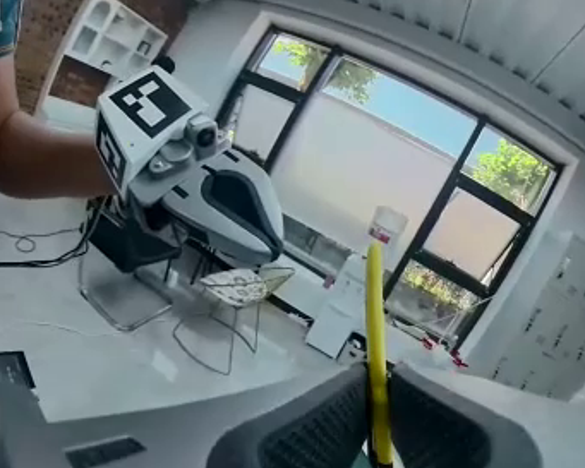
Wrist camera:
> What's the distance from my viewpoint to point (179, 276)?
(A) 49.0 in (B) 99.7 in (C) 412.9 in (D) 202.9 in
(B)
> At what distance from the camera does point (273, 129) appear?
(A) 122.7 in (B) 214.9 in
(A)
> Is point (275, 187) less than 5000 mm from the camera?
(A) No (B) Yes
(B)
